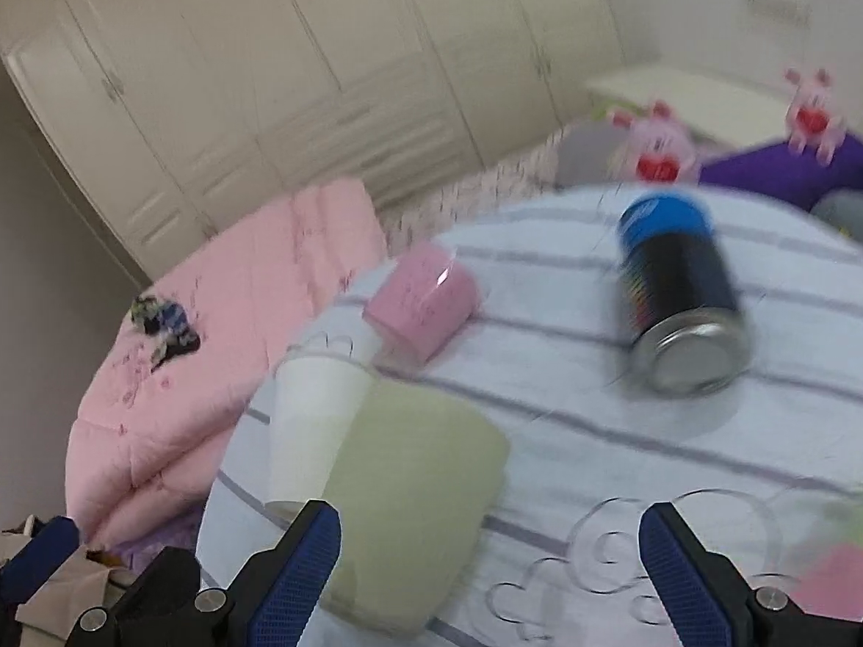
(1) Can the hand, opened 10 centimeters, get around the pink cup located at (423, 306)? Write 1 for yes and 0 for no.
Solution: 1
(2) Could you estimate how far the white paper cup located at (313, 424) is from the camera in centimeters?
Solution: 23
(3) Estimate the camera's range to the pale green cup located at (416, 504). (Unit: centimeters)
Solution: 18
